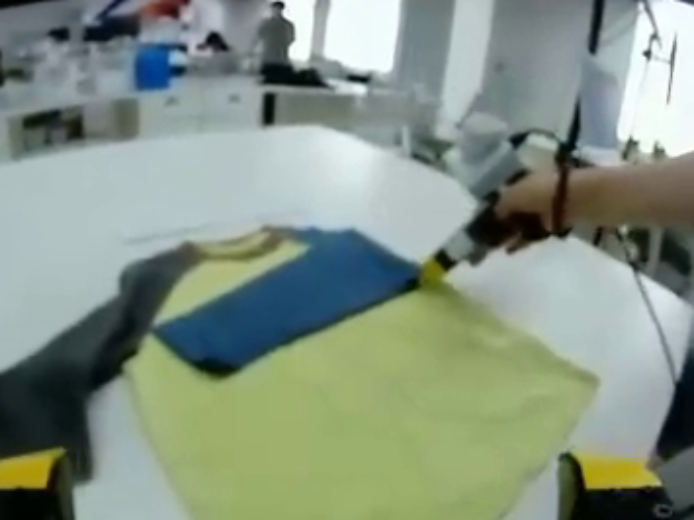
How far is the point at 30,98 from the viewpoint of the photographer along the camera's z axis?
1789mm

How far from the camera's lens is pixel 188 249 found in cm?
47.0

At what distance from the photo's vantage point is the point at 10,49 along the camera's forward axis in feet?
13.440

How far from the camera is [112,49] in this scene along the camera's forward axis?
190.9 centimetres

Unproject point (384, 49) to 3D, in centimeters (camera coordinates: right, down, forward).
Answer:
(54.8, -286.1, 514.5)

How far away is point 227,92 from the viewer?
2.364 metres

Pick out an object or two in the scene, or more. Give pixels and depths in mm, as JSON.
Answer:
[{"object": "yellow T-shirt", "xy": [356, 440], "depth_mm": 274}, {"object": "dark grey sleeve", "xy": [53, 382], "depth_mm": 254}]

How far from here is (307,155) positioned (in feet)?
3.153

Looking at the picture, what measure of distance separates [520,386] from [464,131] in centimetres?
25.2

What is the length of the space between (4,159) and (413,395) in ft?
7.804

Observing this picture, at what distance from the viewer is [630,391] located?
1.150 ft

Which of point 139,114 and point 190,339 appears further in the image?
point 139,114

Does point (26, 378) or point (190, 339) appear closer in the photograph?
point (26, 378)

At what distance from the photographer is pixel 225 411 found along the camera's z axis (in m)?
0.278

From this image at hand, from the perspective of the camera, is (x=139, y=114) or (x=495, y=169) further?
(x=139, y=114)

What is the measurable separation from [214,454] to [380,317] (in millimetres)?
219

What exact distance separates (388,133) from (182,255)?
8.135ft

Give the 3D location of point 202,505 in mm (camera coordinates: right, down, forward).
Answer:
(-85, 148, 208)
